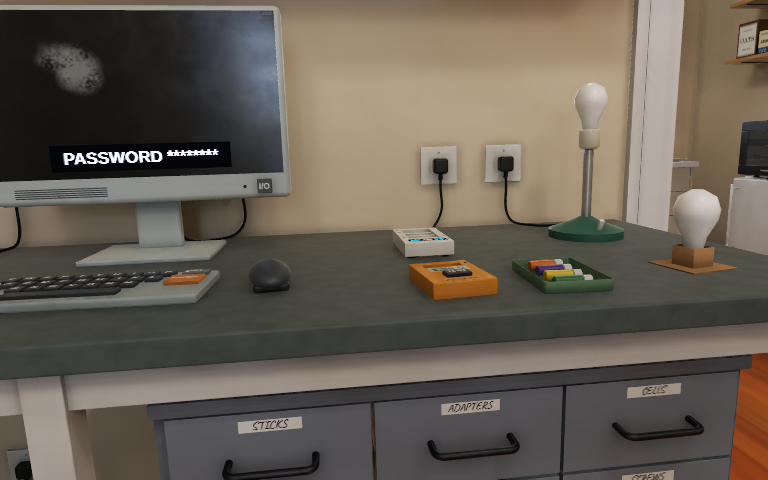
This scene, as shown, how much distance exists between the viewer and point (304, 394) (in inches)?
25.35

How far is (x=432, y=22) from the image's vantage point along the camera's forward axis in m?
1.092

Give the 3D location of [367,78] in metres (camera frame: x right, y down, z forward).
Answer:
(-0.036, -0.349, 1.096)

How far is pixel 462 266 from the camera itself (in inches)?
26.96

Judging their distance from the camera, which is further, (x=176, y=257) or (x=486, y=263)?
(x=176, y=257)

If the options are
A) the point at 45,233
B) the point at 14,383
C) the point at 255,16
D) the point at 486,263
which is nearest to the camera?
the point at 14,383

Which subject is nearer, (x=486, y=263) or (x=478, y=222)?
(x=486, y=263)

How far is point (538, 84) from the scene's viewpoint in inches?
45.01

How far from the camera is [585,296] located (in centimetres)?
61.2

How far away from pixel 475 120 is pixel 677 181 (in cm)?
250.3

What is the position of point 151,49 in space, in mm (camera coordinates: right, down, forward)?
(-392, -321, 856)

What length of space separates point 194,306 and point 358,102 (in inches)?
25.21

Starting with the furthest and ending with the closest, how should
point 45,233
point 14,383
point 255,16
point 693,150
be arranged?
point 693,150 > point 45,233 > point 255,16 > point 14,383

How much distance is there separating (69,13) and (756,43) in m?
3.434

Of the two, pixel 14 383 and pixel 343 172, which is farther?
pixel 343 172

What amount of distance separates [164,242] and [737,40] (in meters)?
3.734

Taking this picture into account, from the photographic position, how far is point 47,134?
33.81 inches

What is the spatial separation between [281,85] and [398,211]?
0.396 meters

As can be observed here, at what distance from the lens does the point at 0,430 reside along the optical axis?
1.131 m

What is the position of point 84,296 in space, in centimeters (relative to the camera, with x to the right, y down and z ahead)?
(-37.0, 7.0, 62.7)

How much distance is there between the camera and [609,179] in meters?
1.203

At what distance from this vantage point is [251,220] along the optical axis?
111.8 cm

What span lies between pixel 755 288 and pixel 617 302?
19.2 cm
